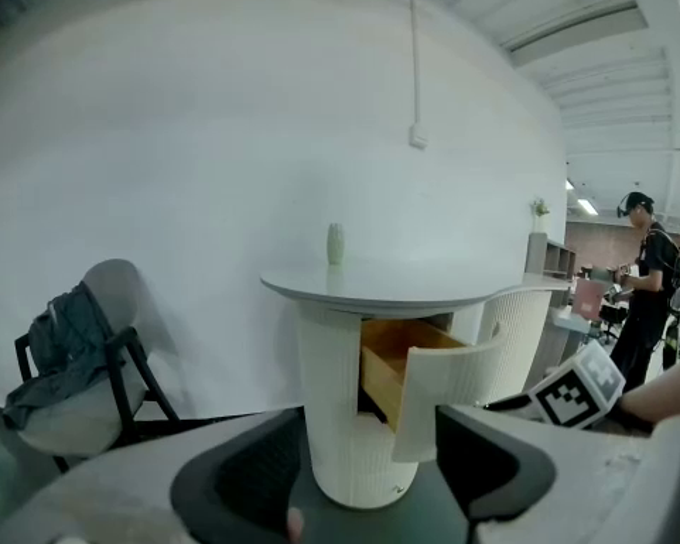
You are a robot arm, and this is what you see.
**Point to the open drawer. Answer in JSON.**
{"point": [448, 380]}

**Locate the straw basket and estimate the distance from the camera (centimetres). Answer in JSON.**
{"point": null, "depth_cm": null}

